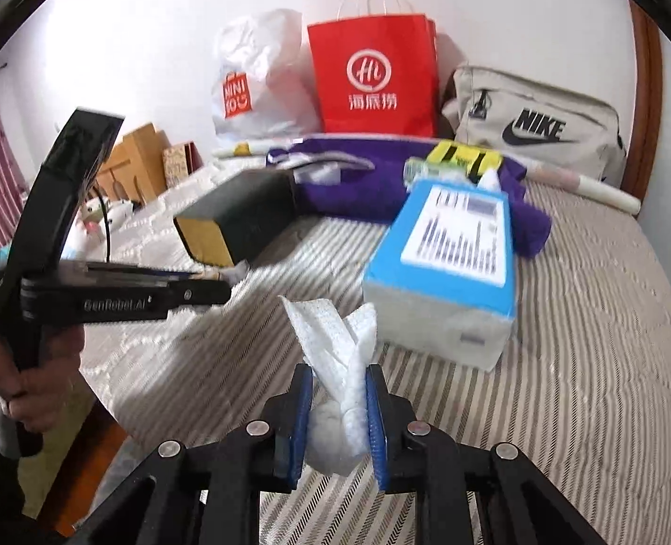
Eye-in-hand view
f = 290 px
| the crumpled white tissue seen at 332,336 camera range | 13.7 cm |
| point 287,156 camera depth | 39.4 cm |
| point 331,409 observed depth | 10.1 cm |
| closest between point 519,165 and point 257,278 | point 257,278 |
